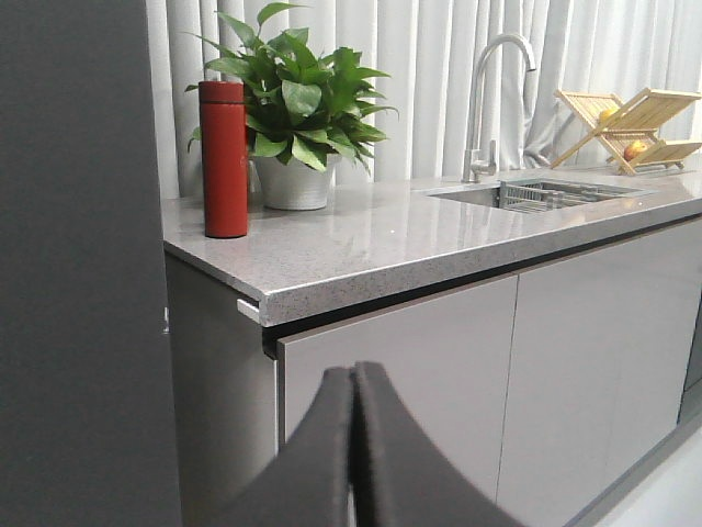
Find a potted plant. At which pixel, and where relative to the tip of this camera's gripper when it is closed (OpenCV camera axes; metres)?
(294,110), offset (-0.116, -0.300, 0.901)

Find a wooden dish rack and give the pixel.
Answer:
(636, 125)

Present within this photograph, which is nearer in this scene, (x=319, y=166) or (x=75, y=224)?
(x=75, y=224)

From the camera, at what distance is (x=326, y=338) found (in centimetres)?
70.6

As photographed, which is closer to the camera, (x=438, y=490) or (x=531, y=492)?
(x=438, y=490)

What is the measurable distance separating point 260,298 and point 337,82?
60.7 cm

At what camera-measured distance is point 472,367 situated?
93.4cm

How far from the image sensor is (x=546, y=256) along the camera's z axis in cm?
105.5

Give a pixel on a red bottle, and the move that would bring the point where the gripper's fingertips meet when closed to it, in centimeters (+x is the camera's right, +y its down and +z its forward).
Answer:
(225, 159), offset (-20.8, -17.9, 73.9)

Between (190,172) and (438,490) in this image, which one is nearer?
(438,490)

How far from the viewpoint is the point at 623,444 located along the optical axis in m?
1.49

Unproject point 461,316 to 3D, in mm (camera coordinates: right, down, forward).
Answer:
(176, 107, 891)

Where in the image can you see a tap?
(476, 123)

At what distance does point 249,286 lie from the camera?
0.68 m

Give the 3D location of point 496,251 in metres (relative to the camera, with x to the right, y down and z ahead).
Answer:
(0.242, 0.000, 0.922)

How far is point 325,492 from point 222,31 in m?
1.27

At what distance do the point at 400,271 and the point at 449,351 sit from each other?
0.19 meters

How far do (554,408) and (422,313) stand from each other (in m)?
0.53

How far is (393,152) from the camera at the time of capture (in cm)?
162.3

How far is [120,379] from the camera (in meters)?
0.50

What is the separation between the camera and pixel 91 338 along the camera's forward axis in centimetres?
47.6
